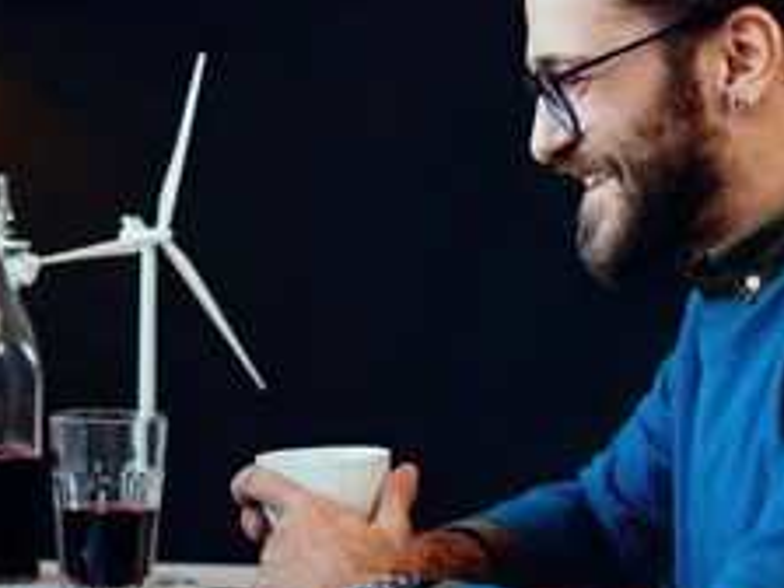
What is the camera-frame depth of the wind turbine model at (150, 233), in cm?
211.5
